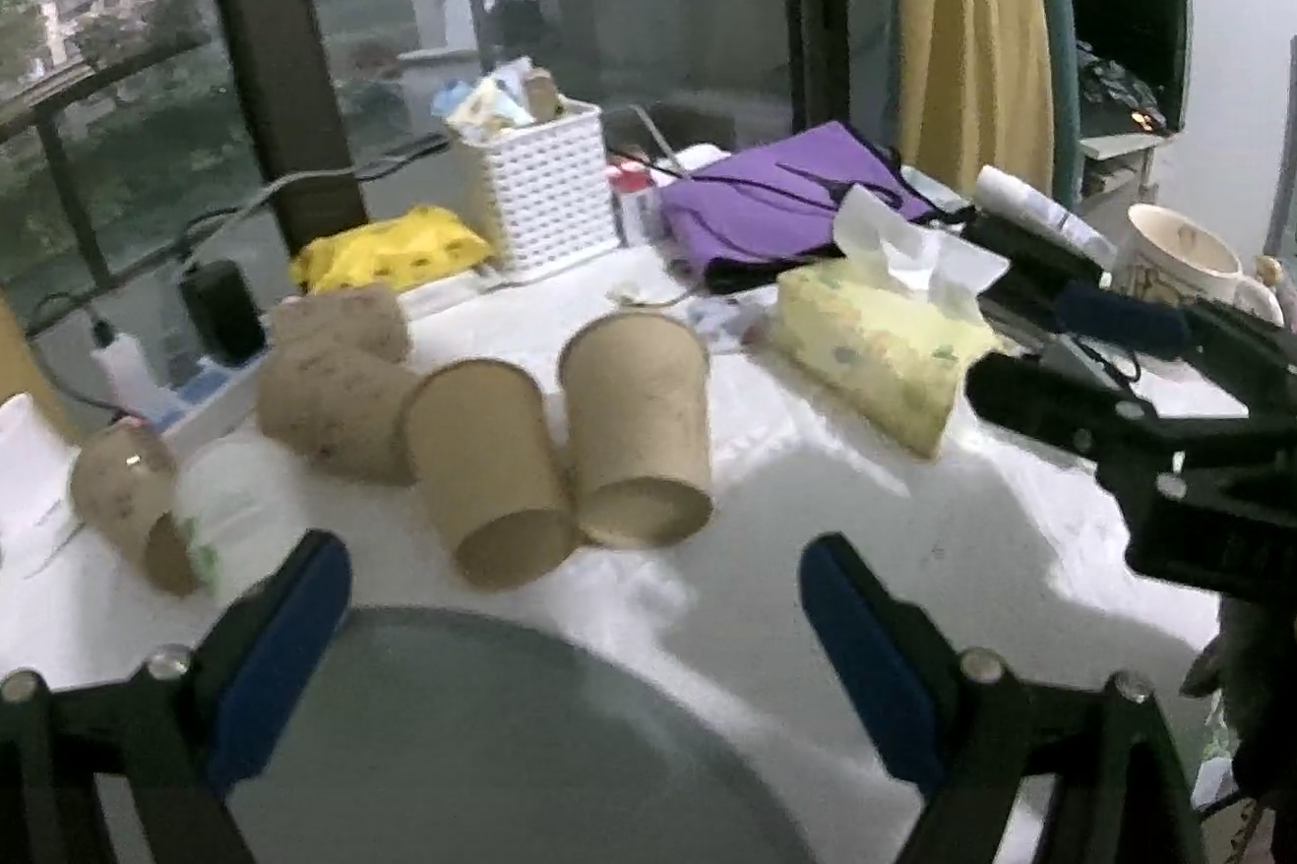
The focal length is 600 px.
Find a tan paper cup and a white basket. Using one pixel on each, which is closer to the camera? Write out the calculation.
Tan paper cup: at (483, 454), depth ~ 22.8 cm
White basket: at (543, 196), depth ~ 42.1 cm
Compare the depths: 22.8 < 42.1
Closer to the camera: tan paper cup
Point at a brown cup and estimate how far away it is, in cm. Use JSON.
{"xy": [330, 401], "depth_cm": 27.8}
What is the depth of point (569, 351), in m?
0.271
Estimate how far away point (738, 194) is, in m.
0.432
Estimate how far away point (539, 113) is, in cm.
42.0
